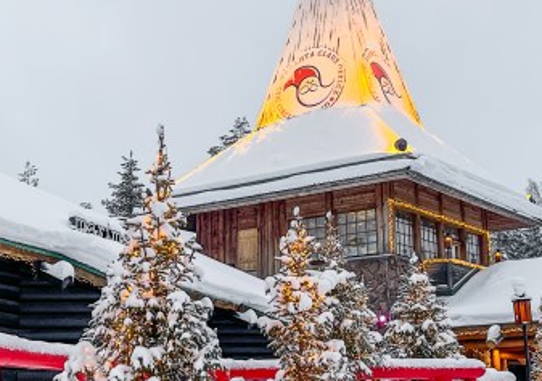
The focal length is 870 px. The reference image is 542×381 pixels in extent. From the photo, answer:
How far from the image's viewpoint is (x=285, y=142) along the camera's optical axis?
27.6 metres

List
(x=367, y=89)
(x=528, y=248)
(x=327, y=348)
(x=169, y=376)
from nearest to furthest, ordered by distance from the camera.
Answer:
1. (x=169, y=376)
2. (x=327, y=348)
3. (x=367, y=89)
4. (x=528, y=248)

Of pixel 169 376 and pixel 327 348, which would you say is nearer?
pixel 169 376

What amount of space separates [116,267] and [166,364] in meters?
1.09

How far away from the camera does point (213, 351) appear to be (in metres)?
7.99

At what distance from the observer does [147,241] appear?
8131mm

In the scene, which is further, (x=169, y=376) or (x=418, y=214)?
(x=418, y=214)

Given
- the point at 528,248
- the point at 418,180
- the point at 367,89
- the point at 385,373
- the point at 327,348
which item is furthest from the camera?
the point at 528,248

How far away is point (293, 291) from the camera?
11.4 m

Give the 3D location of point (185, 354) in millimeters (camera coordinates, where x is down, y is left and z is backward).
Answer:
(1485, 772, -7795)

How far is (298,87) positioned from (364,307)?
1663 cm

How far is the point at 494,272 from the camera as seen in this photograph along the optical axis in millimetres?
26891

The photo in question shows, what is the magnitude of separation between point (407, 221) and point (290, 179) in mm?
3697

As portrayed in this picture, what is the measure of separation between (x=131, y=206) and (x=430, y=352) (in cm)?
2744

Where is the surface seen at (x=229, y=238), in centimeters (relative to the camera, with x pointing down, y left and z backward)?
(153, 133, -2730)

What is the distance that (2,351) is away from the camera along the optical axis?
748cm

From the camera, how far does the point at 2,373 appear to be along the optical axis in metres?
13.1

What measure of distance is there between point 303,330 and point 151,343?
3.65 metres

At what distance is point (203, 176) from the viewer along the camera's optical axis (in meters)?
28.3

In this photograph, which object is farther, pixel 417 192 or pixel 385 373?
pixel 417 192

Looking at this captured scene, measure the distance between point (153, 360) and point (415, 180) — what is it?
1720 centimetres

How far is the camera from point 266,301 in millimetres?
17154

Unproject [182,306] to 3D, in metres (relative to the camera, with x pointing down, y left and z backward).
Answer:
(1.05, 0.80, -7.80)
